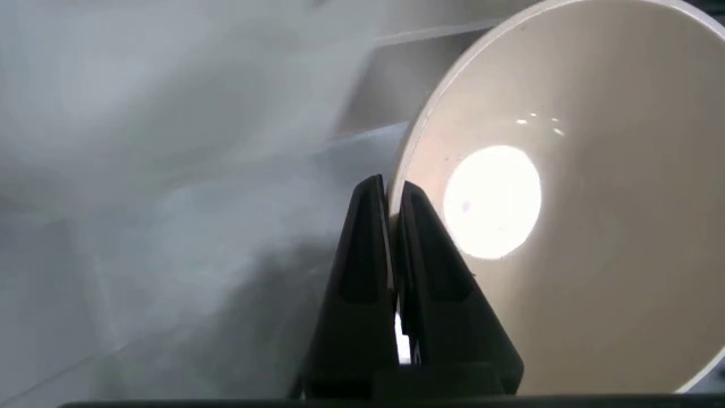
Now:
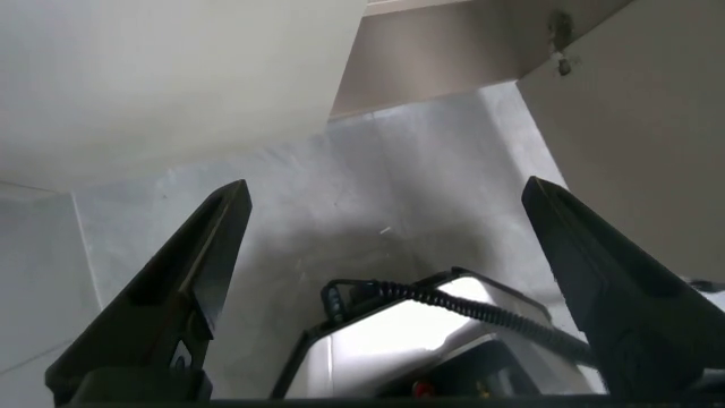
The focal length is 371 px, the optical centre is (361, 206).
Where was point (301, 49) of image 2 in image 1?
[316, 78]
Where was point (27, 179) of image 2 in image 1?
[49, 204]
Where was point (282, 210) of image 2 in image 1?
[284, 226]
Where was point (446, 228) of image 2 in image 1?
hidden
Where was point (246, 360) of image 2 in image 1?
[253, 375]
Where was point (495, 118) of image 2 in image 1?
hidden
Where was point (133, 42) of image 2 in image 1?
[177, 78]
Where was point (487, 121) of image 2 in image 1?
hidden
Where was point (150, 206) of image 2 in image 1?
[155, 227]
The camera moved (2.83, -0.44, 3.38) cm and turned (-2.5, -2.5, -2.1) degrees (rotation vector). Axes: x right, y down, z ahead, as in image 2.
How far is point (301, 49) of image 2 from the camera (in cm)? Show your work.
In image 1: (316, 78)
Lens distortion: small
With the camera's turn undone = (316, 78) rotated by (2.5, 2.5, 2.1) degrees = (337, 59)
Shift in x = 337 - 301 = 36 px
Pixels from centre = 337 - 361 = -24 px
Depth = (focal length · move right - pixels from centre · move ahead) / shift = (371 · 2.83 - (-24) · 3.38) / 36 = (1049.93 - (-81.12)) / 36 = 1131.05 / 36 = 31.4 cm
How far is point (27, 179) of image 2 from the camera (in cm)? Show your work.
In image 1: (49, 204)
Lens distortion: small
With the camera's turn undone = (49, 204) rotated by (2.5, 2.5, 2.1) degrees = (76, 177)
Shift in x = 76 - 27 = 49 px
Pixels from centre = 76 - 361 = -285 px
Depth = (focal length · move right - pixels from centre · move ahead) / shift = (371 · 2.83 - (-285) · 3.38) / 49 = (1049.93 - (-963.3)) / 49 = 2013.23 / 49 = 41.1 cm
